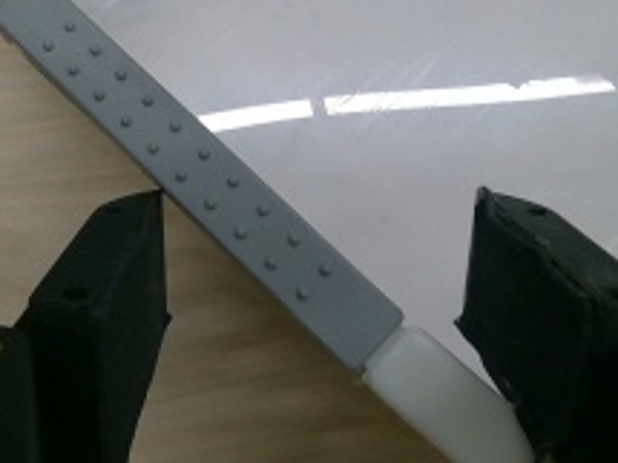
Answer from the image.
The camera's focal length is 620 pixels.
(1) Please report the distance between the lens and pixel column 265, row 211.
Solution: Roughly 88 mm from the viewpoint.
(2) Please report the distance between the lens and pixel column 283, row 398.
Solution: Roughly 159 mm from the viewpoint.
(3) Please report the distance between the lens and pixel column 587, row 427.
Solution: Roughly 75 mm from the viewpoint.
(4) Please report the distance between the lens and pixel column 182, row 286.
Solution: Roughly 164 mm from the viewpoint.
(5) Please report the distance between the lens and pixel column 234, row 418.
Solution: Roughly 156 mm from the viewpoint.
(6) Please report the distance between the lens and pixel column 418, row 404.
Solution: Roughly 84 mm from the viewpoint.
